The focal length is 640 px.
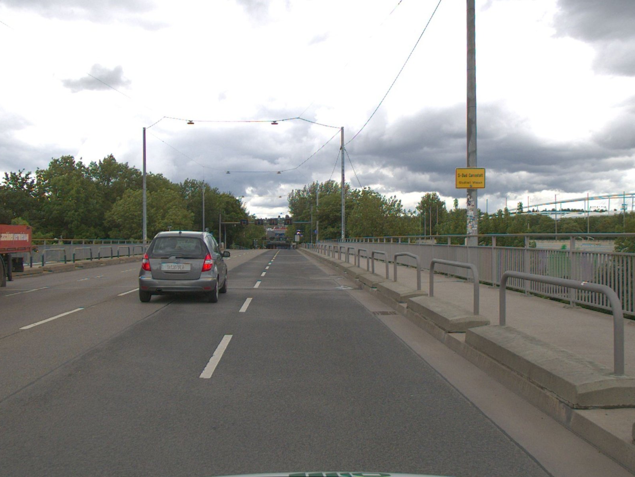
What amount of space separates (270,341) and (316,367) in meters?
1.85

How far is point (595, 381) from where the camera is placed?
5.28 m

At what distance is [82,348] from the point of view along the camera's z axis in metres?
8.31

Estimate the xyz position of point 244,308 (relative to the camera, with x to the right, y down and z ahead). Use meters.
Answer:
(-1.51, 1.37, 13.21)

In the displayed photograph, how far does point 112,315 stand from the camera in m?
11.7

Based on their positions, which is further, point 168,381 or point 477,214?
point 477,214

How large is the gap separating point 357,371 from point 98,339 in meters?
3.90

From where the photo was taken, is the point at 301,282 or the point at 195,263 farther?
the point at 301,282

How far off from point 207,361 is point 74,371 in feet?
5.04

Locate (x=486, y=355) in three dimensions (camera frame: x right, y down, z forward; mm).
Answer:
(2023, 1326, 7698)

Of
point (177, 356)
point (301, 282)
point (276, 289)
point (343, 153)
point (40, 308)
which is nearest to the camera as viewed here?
point (177, 356)

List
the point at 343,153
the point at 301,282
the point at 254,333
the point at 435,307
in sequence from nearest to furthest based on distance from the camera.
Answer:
the point at 254,333 → the point at 435,307 → the point at 301,282 → the point at 343,153

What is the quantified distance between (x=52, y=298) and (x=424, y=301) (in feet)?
29.7

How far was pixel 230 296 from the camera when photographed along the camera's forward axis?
1555 cm

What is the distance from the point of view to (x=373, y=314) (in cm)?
1244

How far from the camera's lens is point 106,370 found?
7.12 m

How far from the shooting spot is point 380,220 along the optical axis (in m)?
62.1

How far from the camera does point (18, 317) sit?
1160 centimetres

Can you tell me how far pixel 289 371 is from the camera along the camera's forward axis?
715cm

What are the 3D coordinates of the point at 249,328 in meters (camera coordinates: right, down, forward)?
(-1.11, 1.40, 10.37)

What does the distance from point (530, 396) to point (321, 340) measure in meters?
3.74

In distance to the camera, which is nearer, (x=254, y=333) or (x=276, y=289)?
(x=254, y=333)

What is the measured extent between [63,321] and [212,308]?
10.8 feet
